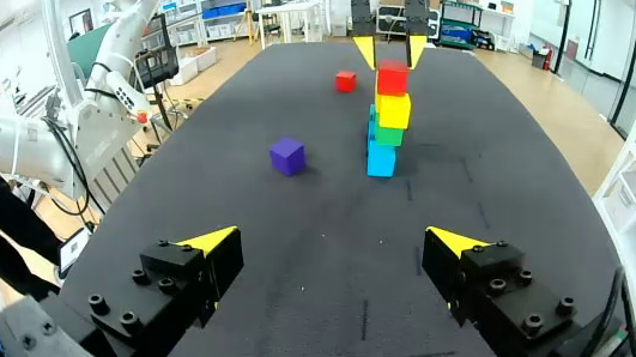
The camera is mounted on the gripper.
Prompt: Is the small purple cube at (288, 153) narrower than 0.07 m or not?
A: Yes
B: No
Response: A

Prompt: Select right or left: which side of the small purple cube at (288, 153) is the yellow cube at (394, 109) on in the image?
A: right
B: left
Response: A

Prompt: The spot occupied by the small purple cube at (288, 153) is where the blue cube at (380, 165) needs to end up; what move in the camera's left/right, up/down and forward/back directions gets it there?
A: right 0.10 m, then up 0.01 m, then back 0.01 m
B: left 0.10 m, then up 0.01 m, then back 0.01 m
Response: B

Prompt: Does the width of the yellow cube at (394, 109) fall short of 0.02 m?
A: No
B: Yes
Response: A

